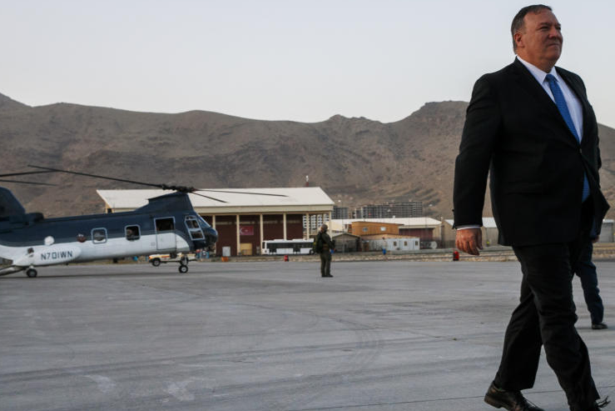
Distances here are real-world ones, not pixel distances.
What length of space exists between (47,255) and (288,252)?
1853 inches

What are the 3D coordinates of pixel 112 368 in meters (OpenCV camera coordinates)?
(-1.60, 1.33, 6.50)

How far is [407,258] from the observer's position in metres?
53.1

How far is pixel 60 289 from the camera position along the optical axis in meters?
20.1

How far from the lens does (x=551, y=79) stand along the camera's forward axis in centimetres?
430

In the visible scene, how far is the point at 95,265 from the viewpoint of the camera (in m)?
55.9

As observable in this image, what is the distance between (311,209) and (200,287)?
184 ft

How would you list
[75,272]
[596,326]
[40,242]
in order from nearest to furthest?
1. [596,326]
2. [40,242]
3. [75,272]

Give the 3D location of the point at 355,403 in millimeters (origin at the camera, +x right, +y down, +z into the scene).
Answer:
(291, 1192, 4795)

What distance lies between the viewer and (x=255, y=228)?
261 ft

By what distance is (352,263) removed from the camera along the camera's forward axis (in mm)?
46788

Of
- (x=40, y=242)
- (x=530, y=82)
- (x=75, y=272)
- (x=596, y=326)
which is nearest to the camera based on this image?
(x=530, y=82)

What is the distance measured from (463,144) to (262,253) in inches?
2884

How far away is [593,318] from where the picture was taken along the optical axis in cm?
859

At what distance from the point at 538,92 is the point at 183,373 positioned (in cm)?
346

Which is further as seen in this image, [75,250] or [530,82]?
[75,250]

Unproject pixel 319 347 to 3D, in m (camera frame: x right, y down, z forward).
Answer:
(0.12, 1.33, 7.45)

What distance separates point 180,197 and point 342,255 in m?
40.8

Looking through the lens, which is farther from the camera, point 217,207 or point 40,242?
point 217,207

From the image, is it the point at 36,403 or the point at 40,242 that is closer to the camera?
the point at 36,403

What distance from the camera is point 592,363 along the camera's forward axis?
20.1ft

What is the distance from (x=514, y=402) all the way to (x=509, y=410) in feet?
0.23

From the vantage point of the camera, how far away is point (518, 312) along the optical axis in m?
4.38
